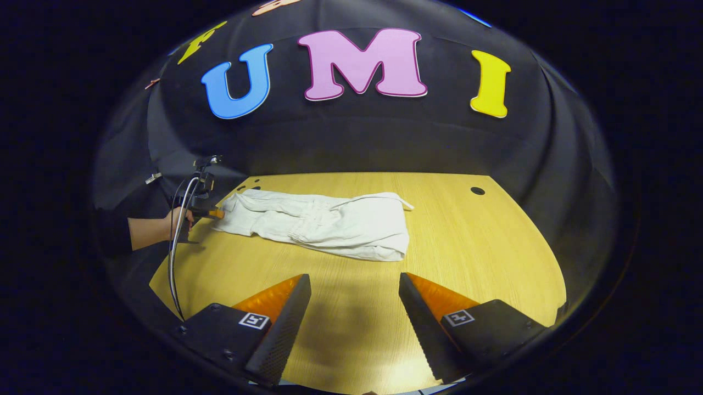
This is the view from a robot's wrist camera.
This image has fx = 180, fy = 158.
Prompt: Estimate depth: the spot at pixel [333, 165]. I need it in centimetres. No need to be exact. Number only.
Response: 67

Prompt: how far away is the spot at pixel [475, 280] from the camera in this shot
I need it in centimetres. No need to be exact. Number only.
Response: 26

Prompt: distance camera the spot at pixel [497, 172]
I need it in centimetres. No need to be exact. Number only.
Response: 58

Prompt: Which one's further back, the spot at pixel [401, 263] or the spot at pixel [313, 165]?
Response: spot at pixel [313, 165]

Prompt: Is the spot at pixel [403, 108] less than 71 centimetres out from the lens?
Response: yes

